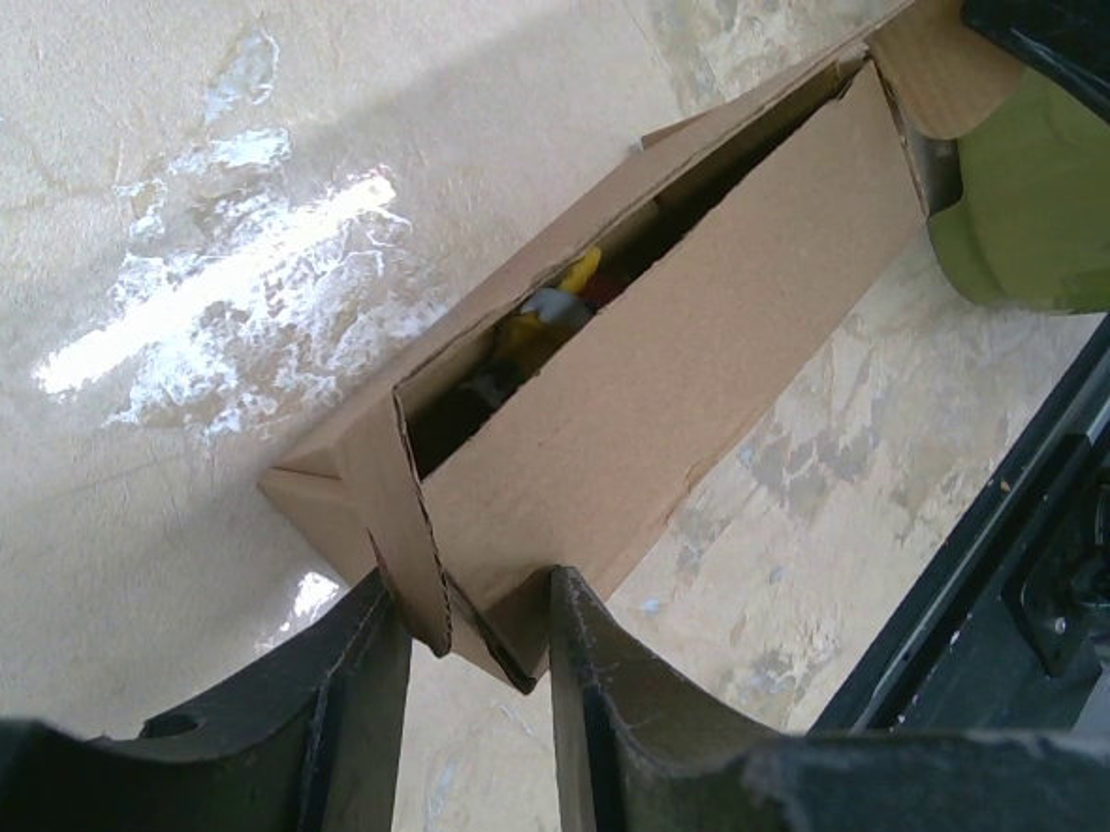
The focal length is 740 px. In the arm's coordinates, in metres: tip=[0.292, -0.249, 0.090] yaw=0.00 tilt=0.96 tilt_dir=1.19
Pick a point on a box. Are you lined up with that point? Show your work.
Box: at (757, 215)
Where the gripper would land if lowered vertically: (479, 578)
Offset right in the image: about 0.067 m
Offset up in the image: about 0.083 m
Image right, in the arm's axes = (cos(yaw), sin(yaw)) = (cos(0.00), sin(0.00)) = (1.000, 0.000)
Image up, in the arm's axes = (-sin(yaw), cos(yaw)) = (0.000, 1.000)
Move = offset right * image right + offset up * image up = 0.067 * (1.000, 0.000) + 0.083 * (0.000, 1.000) = (0.067, 0.083) m
Goal = tip + move = (0.292, -0.249) + (0.067, 0.083) = (0.359, -0.166) m
Length of the move = sqrt(0.067^2 + 0.083^2) = 0.107 m
Lined up (within 0.02 m)? 0.107 >= 0.02, so no
